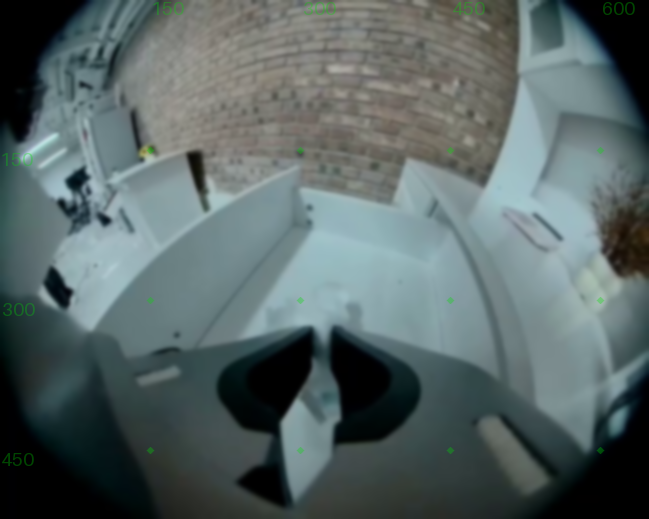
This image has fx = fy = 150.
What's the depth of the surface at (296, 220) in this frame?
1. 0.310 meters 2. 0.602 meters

1

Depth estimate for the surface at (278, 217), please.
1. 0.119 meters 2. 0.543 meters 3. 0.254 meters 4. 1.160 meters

3

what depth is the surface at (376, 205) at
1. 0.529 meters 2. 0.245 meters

2

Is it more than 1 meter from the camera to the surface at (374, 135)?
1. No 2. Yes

1

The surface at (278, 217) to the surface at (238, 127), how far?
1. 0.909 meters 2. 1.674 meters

1

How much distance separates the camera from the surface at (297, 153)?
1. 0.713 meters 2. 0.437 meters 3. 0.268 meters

1

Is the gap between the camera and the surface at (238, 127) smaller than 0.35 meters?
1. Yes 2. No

2

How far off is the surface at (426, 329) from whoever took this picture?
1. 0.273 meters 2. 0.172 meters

2

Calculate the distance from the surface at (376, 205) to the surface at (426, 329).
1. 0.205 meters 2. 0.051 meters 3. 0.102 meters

1

